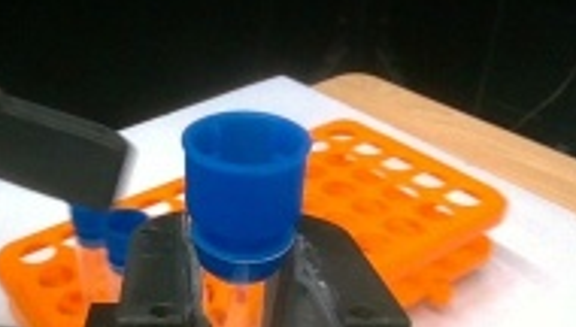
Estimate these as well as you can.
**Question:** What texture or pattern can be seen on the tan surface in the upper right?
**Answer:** It has a light wood-grain look.

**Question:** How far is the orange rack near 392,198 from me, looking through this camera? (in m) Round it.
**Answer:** 0.36 m

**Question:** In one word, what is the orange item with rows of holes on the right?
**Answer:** Rack

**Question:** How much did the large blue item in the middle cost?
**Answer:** Can't tell from the photo.

